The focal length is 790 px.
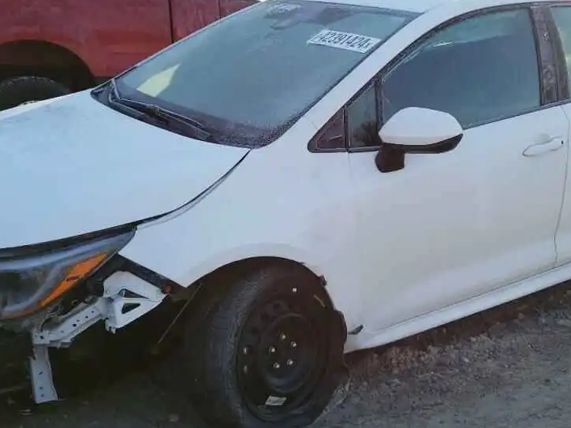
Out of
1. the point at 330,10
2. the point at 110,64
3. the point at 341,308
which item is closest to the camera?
the point at 341,308

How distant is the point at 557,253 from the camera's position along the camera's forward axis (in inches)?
155

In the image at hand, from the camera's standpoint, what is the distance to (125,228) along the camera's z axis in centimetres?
276

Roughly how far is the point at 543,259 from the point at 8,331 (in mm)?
2516

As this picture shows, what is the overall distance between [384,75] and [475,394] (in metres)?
1.48

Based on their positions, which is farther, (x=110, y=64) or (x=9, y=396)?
(x=110, y=64)

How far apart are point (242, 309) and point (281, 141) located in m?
0.67

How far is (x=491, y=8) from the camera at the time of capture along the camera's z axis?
371 cm

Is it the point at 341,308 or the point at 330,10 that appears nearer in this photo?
the point at 341,308

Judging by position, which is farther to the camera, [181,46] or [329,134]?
[181,46]

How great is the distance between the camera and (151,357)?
3.04 m

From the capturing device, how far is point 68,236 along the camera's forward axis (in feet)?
8.90

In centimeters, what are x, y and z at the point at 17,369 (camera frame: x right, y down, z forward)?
(-91, 53, 272)

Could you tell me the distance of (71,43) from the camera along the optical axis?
6.44m

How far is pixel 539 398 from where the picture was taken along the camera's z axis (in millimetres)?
3511

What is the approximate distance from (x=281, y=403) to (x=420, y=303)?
0.77 metres

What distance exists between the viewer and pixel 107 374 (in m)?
2.97

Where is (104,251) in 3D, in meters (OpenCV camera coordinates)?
(-0.61, 0.13, 2.71)

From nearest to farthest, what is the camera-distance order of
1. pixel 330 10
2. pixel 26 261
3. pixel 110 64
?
pixel 26 261 → pixel 330 10 → pixel 110 64

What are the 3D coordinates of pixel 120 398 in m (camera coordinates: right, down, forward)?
(-0.71, 0.80, 3.44)

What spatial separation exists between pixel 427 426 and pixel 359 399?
13.1 inches

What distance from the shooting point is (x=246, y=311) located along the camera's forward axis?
9.65 feet

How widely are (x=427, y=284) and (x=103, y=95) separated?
1852 millimetres
